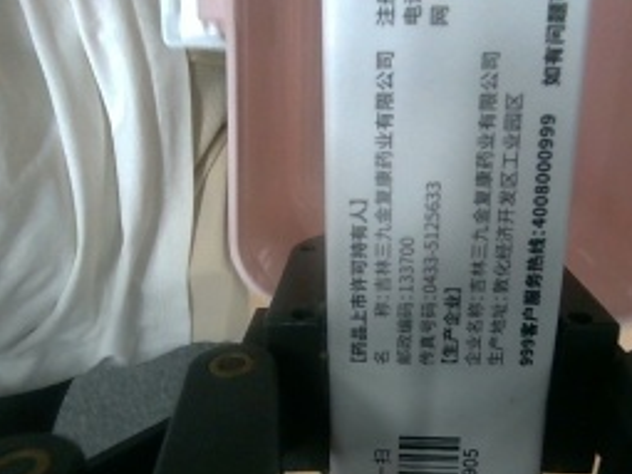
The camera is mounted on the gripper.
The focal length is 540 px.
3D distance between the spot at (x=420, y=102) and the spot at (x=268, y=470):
1.7 in
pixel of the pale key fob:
not in this picture
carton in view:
true
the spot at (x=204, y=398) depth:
2.6 in
